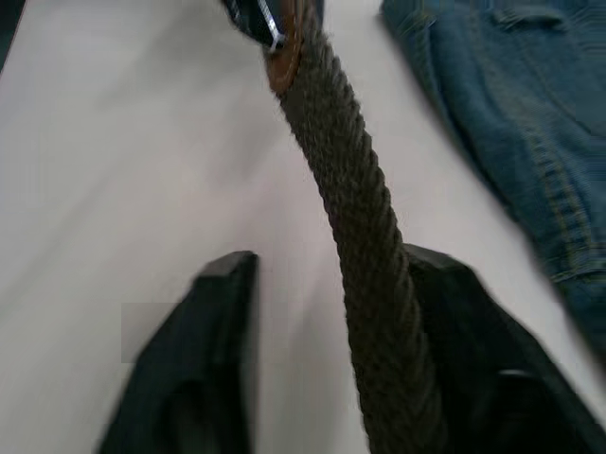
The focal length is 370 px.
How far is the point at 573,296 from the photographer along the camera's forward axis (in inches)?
7.09

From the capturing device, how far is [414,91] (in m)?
0.252

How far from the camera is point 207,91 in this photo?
0.727 ft

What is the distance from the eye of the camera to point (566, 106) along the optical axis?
0.230m

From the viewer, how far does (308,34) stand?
8.6 centimetres

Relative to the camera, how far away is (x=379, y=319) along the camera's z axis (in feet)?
0.209

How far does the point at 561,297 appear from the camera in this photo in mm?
186

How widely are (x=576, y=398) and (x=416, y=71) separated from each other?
0.244 m

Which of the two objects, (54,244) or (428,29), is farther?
(428,29)

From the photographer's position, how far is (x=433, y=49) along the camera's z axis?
0.250 meters

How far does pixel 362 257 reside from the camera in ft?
0.225

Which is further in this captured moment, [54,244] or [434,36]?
[434,36]

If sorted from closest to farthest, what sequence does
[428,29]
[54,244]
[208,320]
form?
[208,320], [54,244], [428,29]

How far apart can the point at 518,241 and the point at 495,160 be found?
49 mm

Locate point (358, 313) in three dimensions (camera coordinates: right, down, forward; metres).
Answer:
(0.010, 0.017, 0.068)

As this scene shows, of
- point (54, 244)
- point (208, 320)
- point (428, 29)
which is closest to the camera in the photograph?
point (208, 320)

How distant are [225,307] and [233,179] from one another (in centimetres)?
14.2

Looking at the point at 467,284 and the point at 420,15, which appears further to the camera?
the point at 420,15

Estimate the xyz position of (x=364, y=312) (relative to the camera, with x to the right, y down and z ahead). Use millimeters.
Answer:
(11, 16, 67)

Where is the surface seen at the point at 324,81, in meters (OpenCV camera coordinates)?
(0.005, -0.030, 0.078)

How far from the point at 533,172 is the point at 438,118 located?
0.223 ft

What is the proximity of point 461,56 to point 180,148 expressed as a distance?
0.195m
